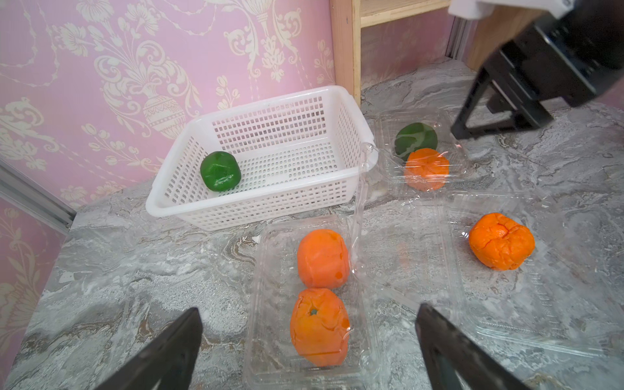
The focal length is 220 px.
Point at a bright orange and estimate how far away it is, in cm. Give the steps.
Position in the image: (501, 241)
Edges: (488, 266), (512, 220)
Size in pixels = sqrt((512 - 488)**2 + (266 - 220)**2) = 52 px
Actual size ~ 6.1 cm
Distance = focal length * actual size / size in pixels = 220 * 6.1 / 52 = 25.8 cm
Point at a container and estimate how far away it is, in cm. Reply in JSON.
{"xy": [293, 137], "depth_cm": 51.7}
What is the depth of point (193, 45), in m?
0.46
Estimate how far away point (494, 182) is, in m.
0.37
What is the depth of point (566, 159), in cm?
37.4
